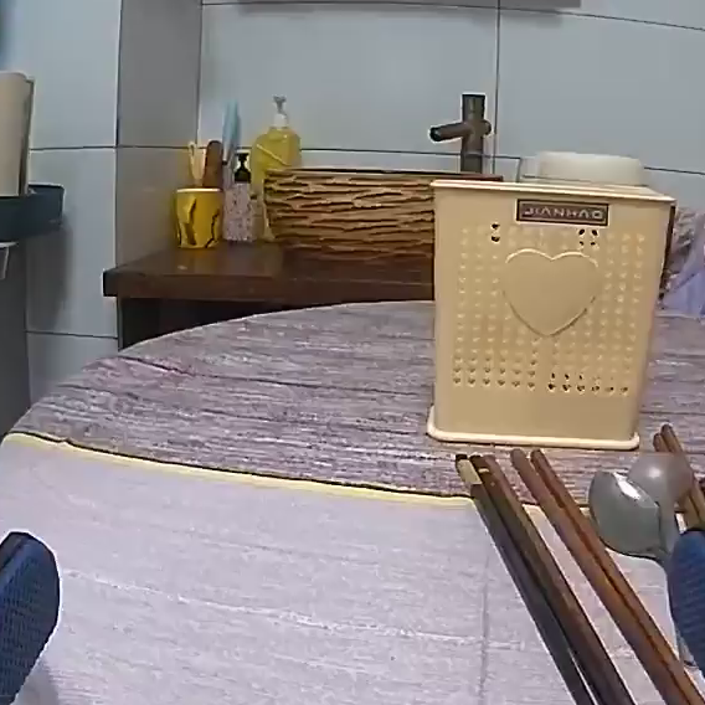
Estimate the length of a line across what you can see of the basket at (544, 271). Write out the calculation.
Physical size: about 12.9 cm
Edge pixels: (435, 309), (652, 320)
Size in the image = sqrt((652 - 435)^2 + (320 - 309)^2) = 217 px
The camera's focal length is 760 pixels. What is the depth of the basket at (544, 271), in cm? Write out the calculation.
Distance = focal length * physical size / size in the image = 760 * 12.9 / 217 = 45.2 cm
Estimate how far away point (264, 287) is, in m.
1.056
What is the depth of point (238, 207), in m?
1.362
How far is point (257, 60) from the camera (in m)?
1.444
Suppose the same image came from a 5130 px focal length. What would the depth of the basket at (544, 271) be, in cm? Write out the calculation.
Distance = focal length * physical size / size in the image = 5130 * 12.9 / 217 = 305.0 cm
